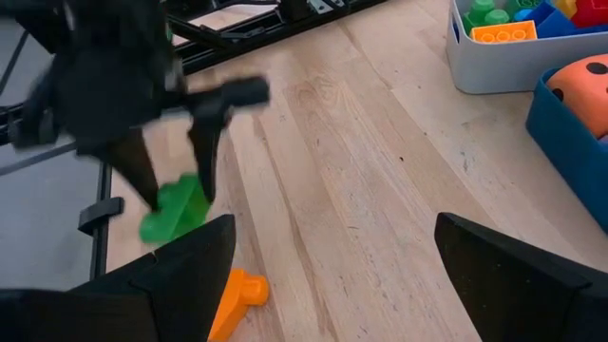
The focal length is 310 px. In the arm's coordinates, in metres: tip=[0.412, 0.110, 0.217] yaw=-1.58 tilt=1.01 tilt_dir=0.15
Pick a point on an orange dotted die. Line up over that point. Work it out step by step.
Orange dotted die: at (577, 84)
Spot straight below the gripper: (375, 327)
Error right in the picture ≈ 0.216 m
Error up in the picture ≈ 0.186 m
Picture right, in the arm's axes = (cos(yaw), sin(yaw)) = (cos(-1.58), sin(-1.58)) = (-0.009, -1.000)
Picture up, in the arm's axes = (-sin(yaw), cos(yaw)) = (1.000, -0.009)
Move = error right × picture right + error up × picture up = 0.216 × (-0.009, -1.000) + 0.186 × (1.000, -0.009) = (0.184, -0.218) m
Goal = tip + move = (0.412, 0.110) + (0.184, -0.218) = (0.596, -0.108) m
Length of the move = √(0.184² + (-0.218)²) = 0.285 m
Already lined up (within 0.02 m)? 0.285 ≥ 0.02, so no
